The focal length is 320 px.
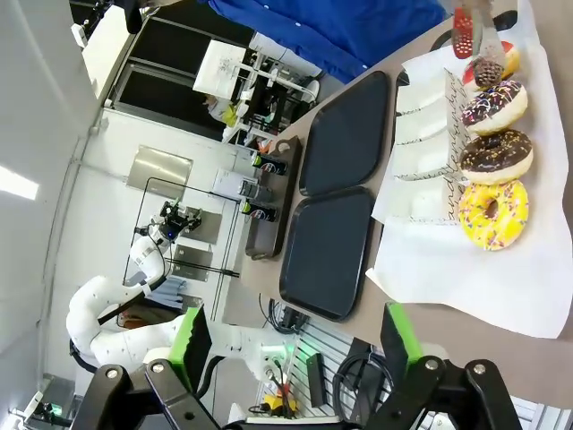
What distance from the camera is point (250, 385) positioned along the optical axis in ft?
8.853

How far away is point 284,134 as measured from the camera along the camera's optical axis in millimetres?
1174

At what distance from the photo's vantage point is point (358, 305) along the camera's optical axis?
0.553 m

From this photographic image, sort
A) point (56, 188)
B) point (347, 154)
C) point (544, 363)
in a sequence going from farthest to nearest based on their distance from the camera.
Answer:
point (56, 188) → point (347, 154) → point (544, 363)

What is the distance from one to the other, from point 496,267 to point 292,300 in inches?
20.91

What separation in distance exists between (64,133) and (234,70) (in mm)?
2096

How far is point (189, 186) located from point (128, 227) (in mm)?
992

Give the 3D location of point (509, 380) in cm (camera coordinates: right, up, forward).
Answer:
(24.1, -17.2, 26.2)

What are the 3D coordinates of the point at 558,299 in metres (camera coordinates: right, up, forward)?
(0.263, -0.076, 0.229)

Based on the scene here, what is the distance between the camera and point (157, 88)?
415.9 centimetres

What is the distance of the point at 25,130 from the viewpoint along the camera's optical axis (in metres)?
2.186

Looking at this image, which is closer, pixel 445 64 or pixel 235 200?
pixel 445 64

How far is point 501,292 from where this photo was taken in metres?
0.297

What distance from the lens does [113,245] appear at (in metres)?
3.774

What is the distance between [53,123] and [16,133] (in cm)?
65.6

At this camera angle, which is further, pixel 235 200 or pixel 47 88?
pixel 235 200

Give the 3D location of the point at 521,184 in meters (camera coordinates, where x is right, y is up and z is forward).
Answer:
(0.252, 0.039, 0.284)

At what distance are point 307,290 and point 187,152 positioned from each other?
13.035 feet

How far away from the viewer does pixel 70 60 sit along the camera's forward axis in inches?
99.64

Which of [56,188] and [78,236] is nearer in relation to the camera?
[56,188]

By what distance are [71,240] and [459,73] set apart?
4411mm

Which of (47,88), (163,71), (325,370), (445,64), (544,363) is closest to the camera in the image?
(544,363)

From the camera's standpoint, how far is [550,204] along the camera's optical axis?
261mm
